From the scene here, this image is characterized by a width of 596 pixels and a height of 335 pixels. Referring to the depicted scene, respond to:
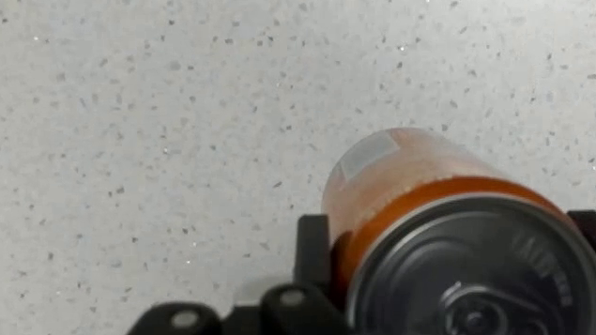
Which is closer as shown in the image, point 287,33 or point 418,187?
point 418,187

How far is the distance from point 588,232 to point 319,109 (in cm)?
14.8

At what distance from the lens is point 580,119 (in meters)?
0.28

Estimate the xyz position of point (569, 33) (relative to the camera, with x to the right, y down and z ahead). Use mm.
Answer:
(109, -54, 274)

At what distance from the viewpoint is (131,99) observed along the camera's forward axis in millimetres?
281

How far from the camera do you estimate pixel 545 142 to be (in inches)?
11.12

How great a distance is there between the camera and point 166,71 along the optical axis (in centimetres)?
27.9

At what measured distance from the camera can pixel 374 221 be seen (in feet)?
0.44

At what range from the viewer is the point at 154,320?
0.12 meters

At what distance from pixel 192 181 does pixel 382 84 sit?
0.288 ft

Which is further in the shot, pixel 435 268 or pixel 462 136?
pixel 462 136

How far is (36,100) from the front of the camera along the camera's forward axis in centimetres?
28.1

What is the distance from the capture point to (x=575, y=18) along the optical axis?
273mm

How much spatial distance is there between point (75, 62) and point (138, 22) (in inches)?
1.18

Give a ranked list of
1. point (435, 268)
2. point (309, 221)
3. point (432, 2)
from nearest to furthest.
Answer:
point (435, 268), point (309, 221), point (432, 2)

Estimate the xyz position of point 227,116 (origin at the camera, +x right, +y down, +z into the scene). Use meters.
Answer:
(-0.028, -0.021, 0.282)

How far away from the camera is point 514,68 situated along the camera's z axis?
277 mm

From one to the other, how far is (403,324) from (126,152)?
182 millimetres

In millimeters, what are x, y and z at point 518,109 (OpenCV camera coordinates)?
(91, -24, 280)

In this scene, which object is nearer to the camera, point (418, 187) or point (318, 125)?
point (418, 187)

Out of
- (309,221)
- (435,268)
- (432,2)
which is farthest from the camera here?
(432,2)
